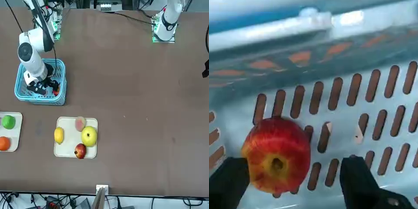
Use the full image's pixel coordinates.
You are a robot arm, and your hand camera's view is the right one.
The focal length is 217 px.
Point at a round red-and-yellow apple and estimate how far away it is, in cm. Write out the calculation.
Position in the image: (275, 155)
Endpoints: (271, 117), (281, 193)
Size in pixels = sqrt((281 - 271)**2 + (193 - 117)**2) = 77 px
True size ~ 7.2 cm
Distance = focal length * true size / size in pixels = 217 * 7.2 / 77 = 20.3 cm
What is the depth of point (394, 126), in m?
0.253
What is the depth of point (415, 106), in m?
0.249
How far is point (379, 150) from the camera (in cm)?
25.6
